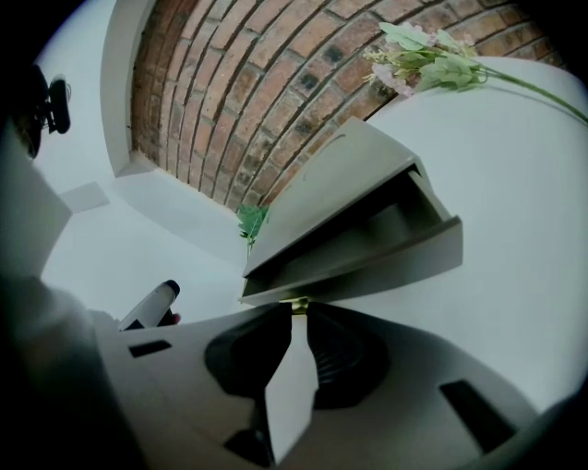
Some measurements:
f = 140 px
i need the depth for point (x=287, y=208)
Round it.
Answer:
It's about 18 cm away.
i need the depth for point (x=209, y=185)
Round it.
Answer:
It's about 47 cm away.
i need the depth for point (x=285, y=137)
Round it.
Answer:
It's about 30 cm away.
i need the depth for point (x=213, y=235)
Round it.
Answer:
It's about 49 cm away.
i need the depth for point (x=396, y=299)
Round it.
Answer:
It's about 7 cm away.
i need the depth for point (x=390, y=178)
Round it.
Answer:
It's about 6 cm away.
